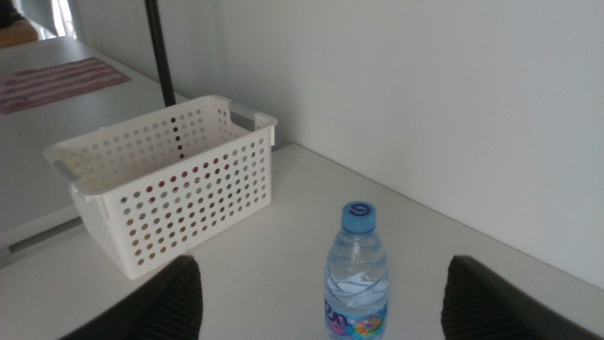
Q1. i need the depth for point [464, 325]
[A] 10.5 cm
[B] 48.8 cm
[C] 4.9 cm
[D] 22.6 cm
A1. [A] 10.5 cm

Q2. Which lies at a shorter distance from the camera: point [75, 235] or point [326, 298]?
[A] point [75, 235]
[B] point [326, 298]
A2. [B] point [326, 298]

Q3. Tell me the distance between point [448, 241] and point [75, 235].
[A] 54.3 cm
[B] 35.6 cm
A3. [A] 54.3 cm

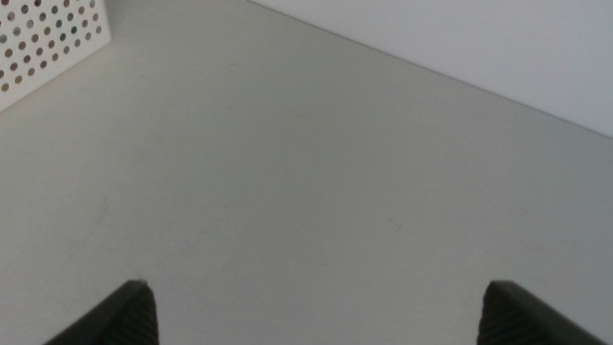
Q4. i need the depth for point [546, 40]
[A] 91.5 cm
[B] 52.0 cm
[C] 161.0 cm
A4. [B] 52.0 cm

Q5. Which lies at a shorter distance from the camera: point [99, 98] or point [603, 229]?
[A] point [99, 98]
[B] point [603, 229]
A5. [B] point [603, 229]

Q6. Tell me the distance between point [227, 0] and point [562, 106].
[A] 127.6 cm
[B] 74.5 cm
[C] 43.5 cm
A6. [C] 43.5 cm

